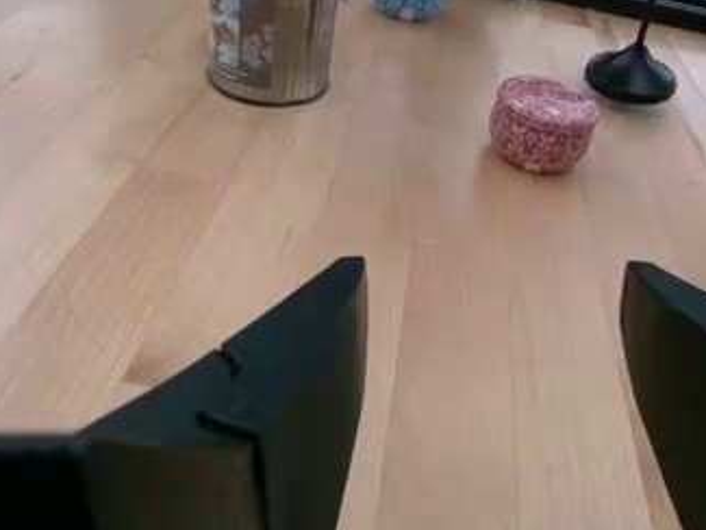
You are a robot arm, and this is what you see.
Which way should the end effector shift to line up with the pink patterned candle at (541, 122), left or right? right
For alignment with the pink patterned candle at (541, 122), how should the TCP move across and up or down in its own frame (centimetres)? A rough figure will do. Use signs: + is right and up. [5, -6]
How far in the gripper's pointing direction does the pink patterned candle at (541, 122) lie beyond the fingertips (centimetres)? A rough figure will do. 29
